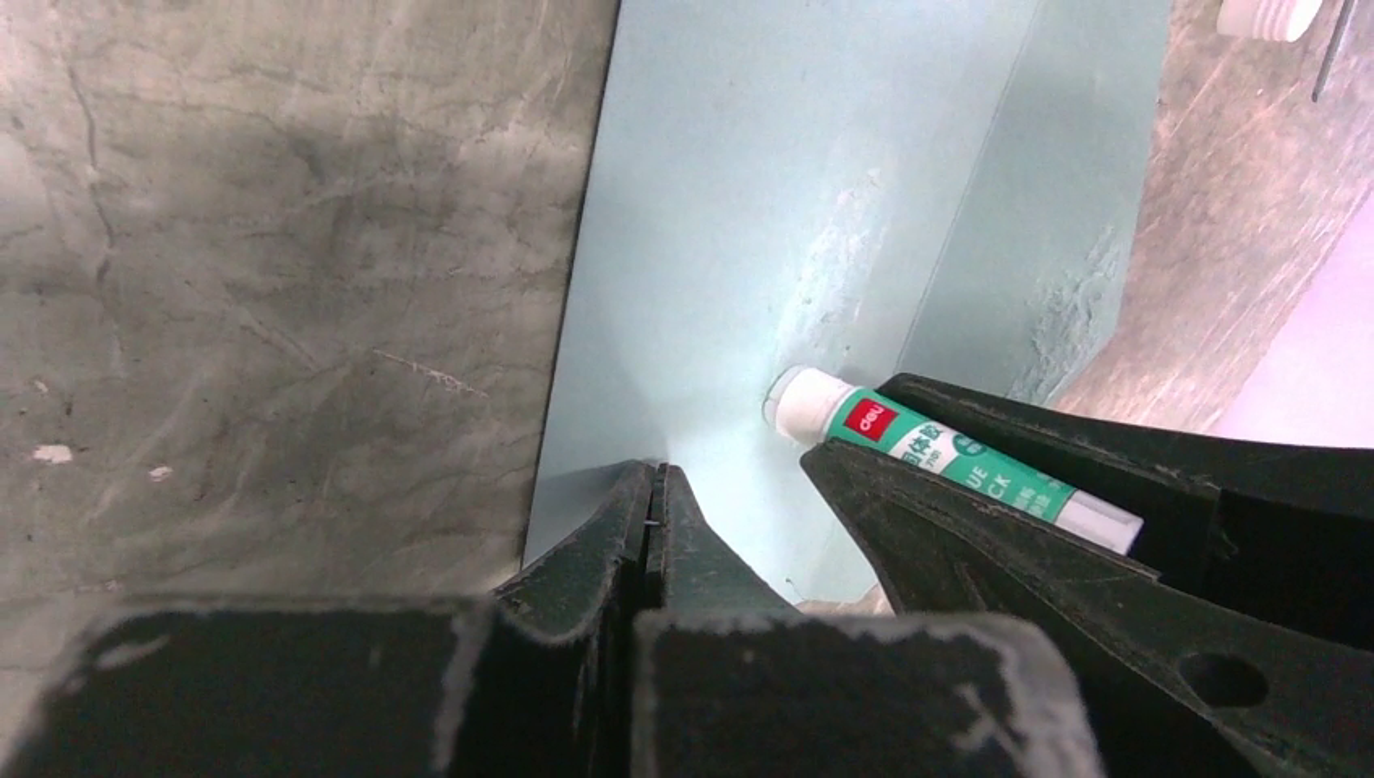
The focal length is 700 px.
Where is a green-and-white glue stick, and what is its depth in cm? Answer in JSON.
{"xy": [817, 409], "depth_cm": 15.7}
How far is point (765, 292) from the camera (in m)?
0.149
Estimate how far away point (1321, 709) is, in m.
0.086
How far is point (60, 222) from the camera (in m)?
0.075
